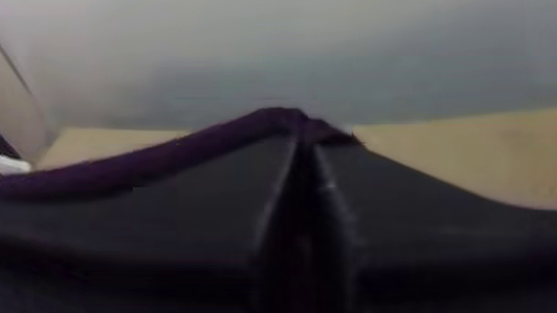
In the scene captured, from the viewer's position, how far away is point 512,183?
475 mm

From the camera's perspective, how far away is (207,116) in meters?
0.978

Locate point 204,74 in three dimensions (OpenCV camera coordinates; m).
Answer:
(-0.140, -0.152, 0.877)

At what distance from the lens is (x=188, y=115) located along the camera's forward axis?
3.276ft

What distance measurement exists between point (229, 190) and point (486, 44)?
641 millimetres

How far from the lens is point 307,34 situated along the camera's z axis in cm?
71.0

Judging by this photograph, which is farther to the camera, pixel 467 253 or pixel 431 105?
pixel 431 105

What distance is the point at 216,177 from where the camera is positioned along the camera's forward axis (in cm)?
7.1

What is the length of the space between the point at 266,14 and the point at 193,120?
0.370 metres

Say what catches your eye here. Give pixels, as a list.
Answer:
- t-shirt (115, 167)

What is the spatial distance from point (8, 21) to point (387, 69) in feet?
3.097

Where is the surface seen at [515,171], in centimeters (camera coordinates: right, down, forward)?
(26.0, 3.0, 48.2)

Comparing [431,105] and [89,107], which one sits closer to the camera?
[431,105]

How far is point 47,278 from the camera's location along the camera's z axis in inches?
1.77

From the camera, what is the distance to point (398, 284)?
0.042 meters

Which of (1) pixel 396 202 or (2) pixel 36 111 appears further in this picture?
(2) pixel 36 111

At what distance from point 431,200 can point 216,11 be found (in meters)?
0.735

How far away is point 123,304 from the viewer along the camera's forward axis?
0.146 feet
